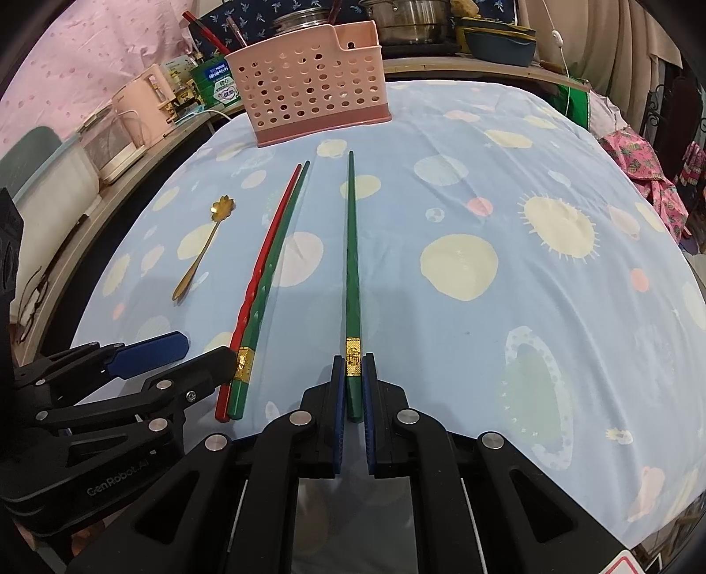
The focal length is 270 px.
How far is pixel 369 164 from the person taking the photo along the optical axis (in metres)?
0.227

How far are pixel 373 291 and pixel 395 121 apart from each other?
0.247 metres

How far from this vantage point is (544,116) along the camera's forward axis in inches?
10.46

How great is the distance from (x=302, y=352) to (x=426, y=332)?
0.210 ft

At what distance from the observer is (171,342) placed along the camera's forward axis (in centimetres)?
14.0

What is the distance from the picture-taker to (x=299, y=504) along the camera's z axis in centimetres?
9.3

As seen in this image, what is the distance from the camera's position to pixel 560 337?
112 millimetres

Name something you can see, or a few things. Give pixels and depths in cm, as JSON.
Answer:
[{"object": "table", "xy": [529, 186], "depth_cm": 17.6}, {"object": "single green chopstick", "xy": [351, 265], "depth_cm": 16.1}]

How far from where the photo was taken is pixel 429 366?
4.77 inches

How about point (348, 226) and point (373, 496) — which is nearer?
point (373, 496)

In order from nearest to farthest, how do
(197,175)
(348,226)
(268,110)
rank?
(348,226)
(268,110)
(197,175)

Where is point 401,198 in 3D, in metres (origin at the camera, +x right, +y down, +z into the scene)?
(0.035, -0.073, 0.192)

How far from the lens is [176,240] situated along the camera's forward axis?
9.13 inches

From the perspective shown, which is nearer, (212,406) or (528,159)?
(212,406)

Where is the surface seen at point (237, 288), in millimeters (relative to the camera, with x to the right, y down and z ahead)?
(-79, -6, 174)

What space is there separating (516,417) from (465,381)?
1.19 inches

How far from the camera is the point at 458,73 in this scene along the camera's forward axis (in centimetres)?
47.8

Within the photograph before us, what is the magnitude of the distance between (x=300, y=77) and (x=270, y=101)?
0.050m
